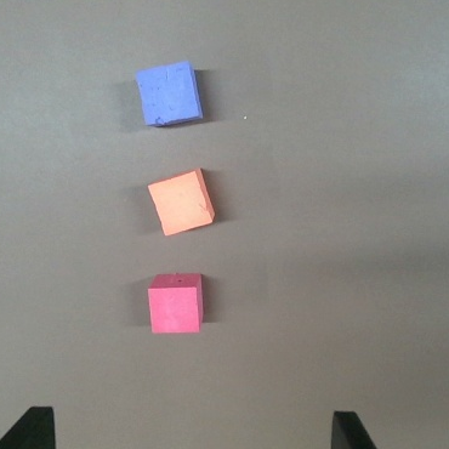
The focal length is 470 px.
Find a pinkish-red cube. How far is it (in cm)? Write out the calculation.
Location: (175, 294)
Edge pixels: (174, 275), (177, 331)
Size in pixels = sqrt((177 - 174)^2 + (331 - 275)^2) = 56 px
Physical size: about 7.4 cm
Distance from the camera = focal length * physical size / size in pixels = 470 * 7.4 / 56 = 62.1 cm
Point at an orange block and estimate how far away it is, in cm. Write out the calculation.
Location: (180, 197)
Edge pixels: (157, 211), (208, 194)
Size in pixels = sqrt((208 - 157)^2 + (211 - 194)^2) = 54 px
Physical size: about 6.3 cm
Distance from the camera = focal length * physical size / size in pixels = 470 * 6.3 / 54 = 54.8 cm
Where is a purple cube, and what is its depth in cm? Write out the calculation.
Location: (166, 87)
Edge pixels: (164, 66), (174, 123)
Size in pixels = sqrt((174 - 164)^2 + (123 - 66)^2) = 58 px
Physical size: about 6.2 cm
Distance from the camera = focal length * physical size / size in pixels = 470 * 6.2 / 58 = 50.2 cm
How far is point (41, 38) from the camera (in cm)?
56.1
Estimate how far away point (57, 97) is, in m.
0.578
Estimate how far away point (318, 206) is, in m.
0.598
